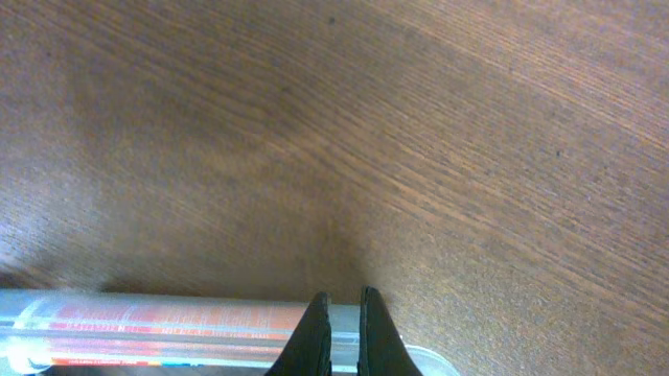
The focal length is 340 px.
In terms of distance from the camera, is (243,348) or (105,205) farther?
(105,205)

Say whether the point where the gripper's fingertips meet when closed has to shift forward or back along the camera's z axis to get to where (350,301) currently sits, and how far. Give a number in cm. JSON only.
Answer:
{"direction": "forward", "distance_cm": 9.8}

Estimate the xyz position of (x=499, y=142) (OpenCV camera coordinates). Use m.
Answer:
(0.101, -0.027, 0.204)

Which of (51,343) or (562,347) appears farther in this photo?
(562,347)

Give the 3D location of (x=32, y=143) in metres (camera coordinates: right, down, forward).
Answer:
(-0.181, -0.026, 0.204)

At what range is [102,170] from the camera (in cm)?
20.2

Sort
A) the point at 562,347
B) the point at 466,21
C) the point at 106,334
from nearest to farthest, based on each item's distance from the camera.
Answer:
the point at 106,334, the point at 562,347, the point at 466,21

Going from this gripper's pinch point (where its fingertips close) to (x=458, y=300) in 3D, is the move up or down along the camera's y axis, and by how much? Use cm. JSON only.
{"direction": "down", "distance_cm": 3.0}

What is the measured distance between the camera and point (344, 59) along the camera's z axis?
0.21 meters

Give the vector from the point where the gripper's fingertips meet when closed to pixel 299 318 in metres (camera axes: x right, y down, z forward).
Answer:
(-0.016, 0.033, 0.079)

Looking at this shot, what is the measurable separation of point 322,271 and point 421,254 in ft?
0.19

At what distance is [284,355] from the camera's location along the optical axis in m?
0.06

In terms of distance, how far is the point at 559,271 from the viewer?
0.639 feet

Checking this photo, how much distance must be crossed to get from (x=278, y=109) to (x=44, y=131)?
0.14m

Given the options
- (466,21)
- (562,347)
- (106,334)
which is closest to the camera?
(106,334)

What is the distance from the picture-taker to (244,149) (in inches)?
8.01

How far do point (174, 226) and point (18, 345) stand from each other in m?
0.09

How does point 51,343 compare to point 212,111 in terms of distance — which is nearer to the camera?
point 51,343

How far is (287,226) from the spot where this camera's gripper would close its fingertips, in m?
0.11

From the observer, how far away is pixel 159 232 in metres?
0.20

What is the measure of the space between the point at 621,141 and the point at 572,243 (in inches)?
2.79

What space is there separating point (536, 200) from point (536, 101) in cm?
6.1

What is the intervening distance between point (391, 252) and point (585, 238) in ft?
0.38

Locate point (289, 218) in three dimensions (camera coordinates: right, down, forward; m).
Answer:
(-0.025, 0.019, 0.198)

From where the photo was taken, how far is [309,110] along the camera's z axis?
0.677 feet

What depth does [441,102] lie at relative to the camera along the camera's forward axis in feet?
0.68

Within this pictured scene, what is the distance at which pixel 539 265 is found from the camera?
0.20m
